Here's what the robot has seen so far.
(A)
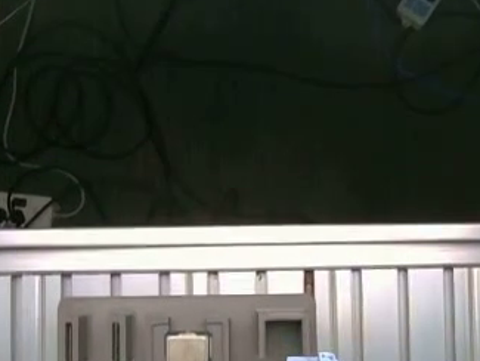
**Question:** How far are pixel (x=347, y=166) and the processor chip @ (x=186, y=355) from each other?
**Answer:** 3.0 ft

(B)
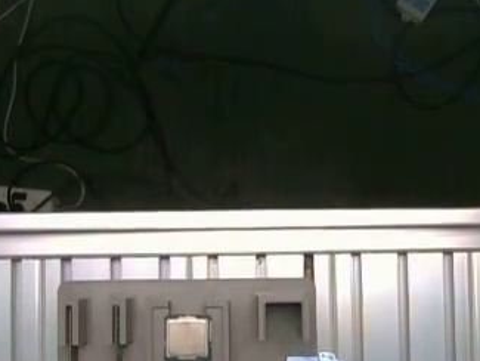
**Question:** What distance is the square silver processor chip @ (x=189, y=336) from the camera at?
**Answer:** 1.5 ft

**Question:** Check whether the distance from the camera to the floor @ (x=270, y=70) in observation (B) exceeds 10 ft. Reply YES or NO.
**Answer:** NO

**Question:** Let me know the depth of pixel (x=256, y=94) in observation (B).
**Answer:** 4.4 ft

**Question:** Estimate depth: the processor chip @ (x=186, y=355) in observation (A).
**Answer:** 1.5 ft

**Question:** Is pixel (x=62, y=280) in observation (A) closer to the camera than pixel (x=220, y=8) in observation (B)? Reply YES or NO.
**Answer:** YES

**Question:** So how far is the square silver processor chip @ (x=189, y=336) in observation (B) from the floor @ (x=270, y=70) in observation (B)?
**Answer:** 3.2 ft

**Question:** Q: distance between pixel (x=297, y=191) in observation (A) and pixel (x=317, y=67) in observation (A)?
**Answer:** 0.9 ft

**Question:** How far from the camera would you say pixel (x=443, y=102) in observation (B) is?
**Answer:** 4.4 ft

